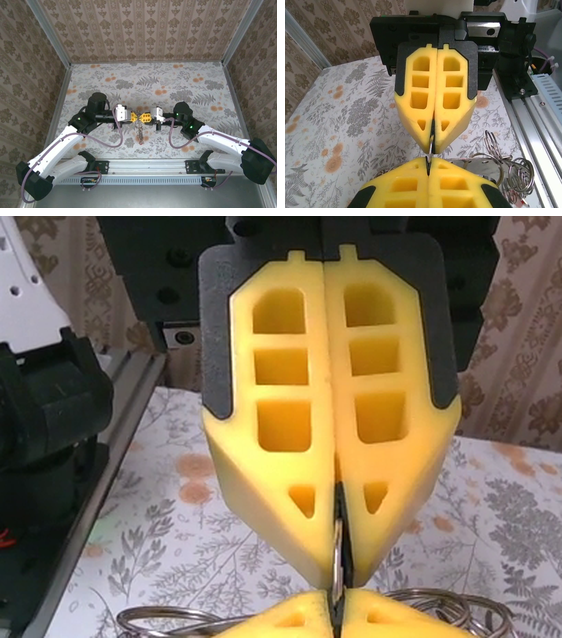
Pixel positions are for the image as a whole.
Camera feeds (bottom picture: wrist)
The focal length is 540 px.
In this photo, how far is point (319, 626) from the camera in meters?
0.077

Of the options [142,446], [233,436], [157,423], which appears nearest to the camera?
[233,436]

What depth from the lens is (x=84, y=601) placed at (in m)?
0.384

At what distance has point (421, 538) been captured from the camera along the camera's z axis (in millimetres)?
499

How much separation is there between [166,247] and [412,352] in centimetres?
6.7

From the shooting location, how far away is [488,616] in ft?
1.346

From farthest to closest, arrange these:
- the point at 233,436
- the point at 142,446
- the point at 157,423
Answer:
the point at 157,423 → the point at 142,446 → the point at 233,436

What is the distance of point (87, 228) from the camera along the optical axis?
630 mm

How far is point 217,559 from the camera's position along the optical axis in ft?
1.429

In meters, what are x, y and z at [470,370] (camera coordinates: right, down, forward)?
(0.262, -0.078, 0.721)

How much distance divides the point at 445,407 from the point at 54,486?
35.5 cm

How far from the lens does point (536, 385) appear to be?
73.1cm

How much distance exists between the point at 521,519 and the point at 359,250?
1.693ft

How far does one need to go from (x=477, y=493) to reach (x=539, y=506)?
2.86 inches

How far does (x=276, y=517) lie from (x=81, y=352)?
0.315m

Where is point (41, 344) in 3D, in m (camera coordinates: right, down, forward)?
(-0.153, -0.053, 0.358)

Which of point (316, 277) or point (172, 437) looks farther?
point (172, 437)

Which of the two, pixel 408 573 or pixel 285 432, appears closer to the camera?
pixel 285 432

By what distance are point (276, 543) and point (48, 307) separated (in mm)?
316

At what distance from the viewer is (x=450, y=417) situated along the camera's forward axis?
0.103 metres

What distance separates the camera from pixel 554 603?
455 millimetres

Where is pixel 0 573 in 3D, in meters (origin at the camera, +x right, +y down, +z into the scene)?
(-0.189, 0.099, 0.381)

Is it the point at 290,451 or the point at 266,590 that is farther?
the point at 266,590
